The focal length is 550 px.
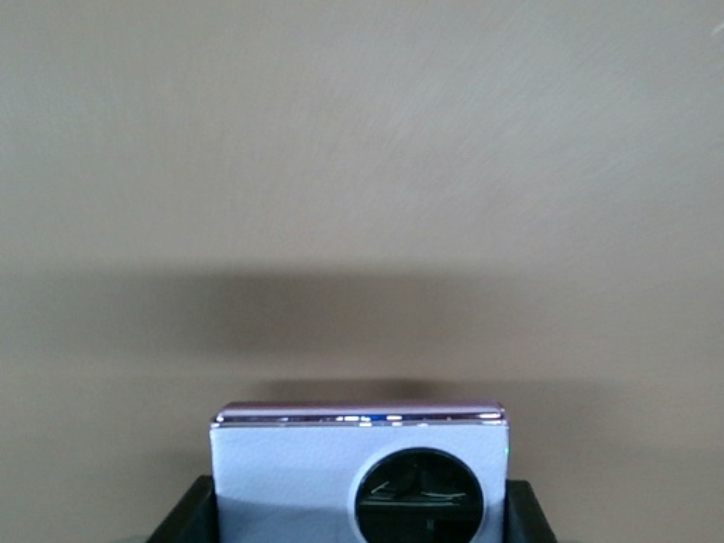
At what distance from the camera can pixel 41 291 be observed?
19.2 cm

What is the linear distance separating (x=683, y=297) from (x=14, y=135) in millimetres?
232

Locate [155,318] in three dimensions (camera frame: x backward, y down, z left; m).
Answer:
(-0.191, 0.016, 0.071)

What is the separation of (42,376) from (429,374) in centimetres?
13.5

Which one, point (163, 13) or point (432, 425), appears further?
point (163, 13)

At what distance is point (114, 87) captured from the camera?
183 millimetres

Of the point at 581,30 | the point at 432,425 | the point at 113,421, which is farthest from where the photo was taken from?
the point at 113,421

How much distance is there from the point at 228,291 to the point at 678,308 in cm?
15.6

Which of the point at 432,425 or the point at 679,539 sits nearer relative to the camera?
the point at 432,425

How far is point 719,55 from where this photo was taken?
17.3 cm

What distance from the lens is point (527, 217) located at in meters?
0.18

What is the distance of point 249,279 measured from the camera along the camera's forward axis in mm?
188

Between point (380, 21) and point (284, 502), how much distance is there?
14.6cm

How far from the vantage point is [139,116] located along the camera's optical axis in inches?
7.24

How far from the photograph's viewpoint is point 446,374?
0.19 meters

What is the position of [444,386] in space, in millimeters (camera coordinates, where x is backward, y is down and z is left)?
(-189, 40, -29)

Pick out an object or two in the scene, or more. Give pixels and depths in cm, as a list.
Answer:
- lavender phone [362, 512]: 13.4 cm

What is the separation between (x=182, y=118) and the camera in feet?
0.60
